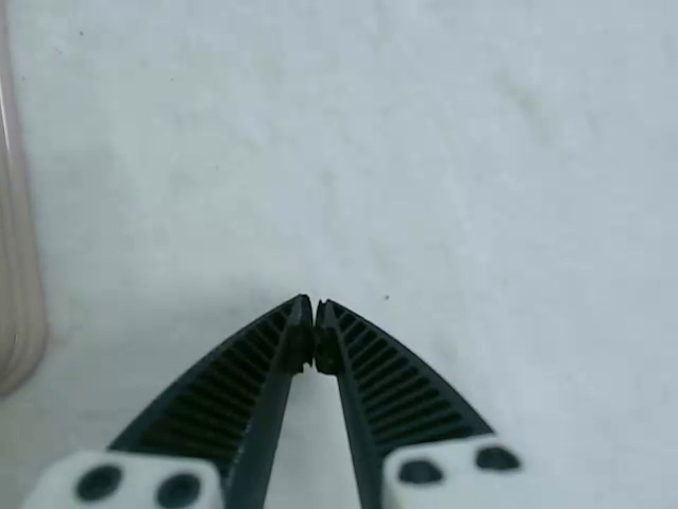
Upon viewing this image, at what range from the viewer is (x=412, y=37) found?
0.480 feet

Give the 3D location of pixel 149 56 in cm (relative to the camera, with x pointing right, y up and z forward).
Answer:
(-5.9, 6.0, 14.5)

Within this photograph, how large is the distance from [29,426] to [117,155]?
0.082m

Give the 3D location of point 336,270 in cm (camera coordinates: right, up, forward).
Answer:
(-0.2, -0.5, 13.9)

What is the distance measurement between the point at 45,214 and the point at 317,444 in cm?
10.4

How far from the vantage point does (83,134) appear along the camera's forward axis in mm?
143

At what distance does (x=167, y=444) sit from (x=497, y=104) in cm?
12.6

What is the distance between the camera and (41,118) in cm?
14.4

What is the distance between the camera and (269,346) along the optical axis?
0.344ft

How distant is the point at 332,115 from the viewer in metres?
0.144

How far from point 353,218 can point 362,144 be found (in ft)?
0.074

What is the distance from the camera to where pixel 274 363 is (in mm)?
99

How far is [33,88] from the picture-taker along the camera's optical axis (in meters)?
0.145

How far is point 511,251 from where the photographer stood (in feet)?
0.463

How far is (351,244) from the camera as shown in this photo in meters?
0.140

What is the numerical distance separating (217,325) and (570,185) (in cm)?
11.2

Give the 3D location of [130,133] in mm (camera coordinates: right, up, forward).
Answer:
(-63, 36, 142)

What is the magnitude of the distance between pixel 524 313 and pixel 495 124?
2.24 inches
